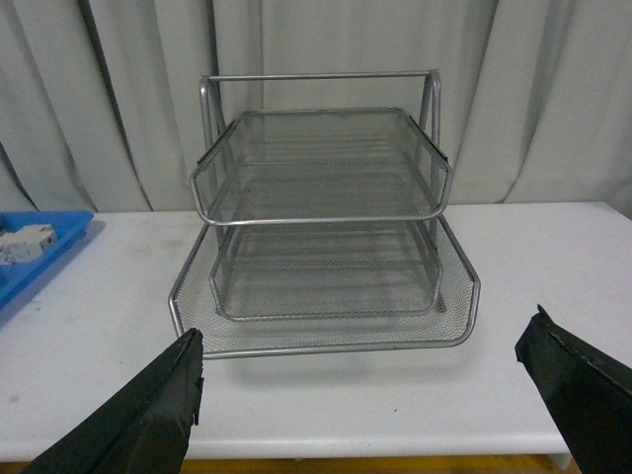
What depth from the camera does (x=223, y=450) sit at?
0.356 meters

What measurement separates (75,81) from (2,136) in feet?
0.620

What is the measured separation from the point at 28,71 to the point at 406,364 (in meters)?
0.700

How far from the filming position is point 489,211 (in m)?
0.720

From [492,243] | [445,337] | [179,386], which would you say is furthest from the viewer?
[492,243]

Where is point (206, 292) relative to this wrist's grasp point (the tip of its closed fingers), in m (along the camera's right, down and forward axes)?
(-0.116, 0.028, 0.286)

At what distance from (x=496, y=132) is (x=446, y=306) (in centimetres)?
43.2

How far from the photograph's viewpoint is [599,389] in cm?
7.6

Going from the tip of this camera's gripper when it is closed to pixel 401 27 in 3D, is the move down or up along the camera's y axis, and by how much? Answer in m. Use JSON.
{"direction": "up", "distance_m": 0.339}

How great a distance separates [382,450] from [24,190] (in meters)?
0.783

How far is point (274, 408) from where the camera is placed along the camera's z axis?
0.384 metres

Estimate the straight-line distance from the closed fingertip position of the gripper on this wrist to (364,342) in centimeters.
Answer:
24.9

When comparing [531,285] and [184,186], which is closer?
[531,285]

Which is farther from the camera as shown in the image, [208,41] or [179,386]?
[208,41]

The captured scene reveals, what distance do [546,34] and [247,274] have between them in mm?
569

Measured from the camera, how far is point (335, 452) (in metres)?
0.350

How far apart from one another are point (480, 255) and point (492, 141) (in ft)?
0.689

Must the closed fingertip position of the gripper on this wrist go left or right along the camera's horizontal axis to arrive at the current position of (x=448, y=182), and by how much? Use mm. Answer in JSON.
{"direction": "right", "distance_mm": 120}

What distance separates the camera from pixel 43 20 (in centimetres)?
55.7

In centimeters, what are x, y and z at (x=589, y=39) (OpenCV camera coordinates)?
(38.6, -28.7, 55.2)

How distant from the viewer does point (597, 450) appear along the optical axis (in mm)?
78

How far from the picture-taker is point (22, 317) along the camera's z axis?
0.514 m

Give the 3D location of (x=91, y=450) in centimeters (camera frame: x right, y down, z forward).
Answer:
(-3.6, 3.3, 6.2)

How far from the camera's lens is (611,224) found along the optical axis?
2.180 feet

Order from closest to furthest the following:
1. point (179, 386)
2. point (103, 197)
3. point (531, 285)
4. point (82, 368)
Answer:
point (179, 386) < point (82, 368) < point (531, 285) < point (103, 197)

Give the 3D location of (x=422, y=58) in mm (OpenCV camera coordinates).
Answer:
(162, -281, 600)
